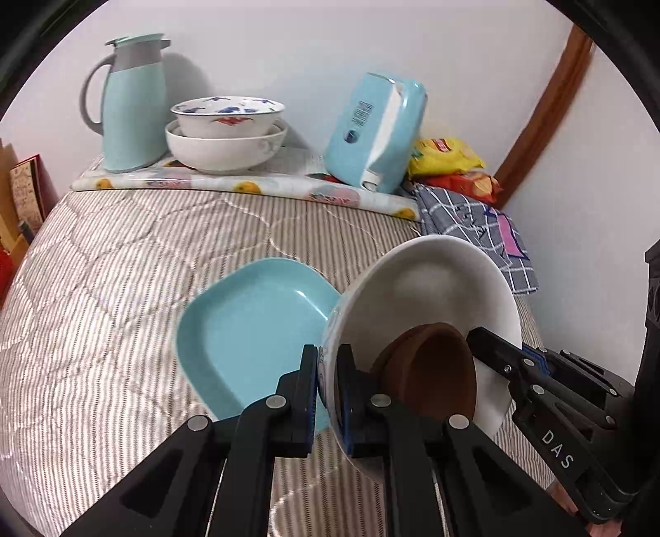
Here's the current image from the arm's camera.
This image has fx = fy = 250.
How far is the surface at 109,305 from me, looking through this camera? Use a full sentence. The distance from the camera to the surface at 109,305 is 19.1 cm.
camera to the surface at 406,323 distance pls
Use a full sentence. The range from the camera to the surface at 406,323 is 14.5 cm.
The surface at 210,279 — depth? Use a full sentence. The photo places the surface at 210,279 at a depth of 24.6 cm.
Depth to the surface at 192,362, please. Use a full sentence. The surface at 192,362 lies at roughly 16.8 cm from the camera.
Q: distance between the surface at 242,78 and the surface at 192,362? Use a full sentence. Going straight from the surface at 242,78 to the surface at 192,362 covers 46.4 cm.
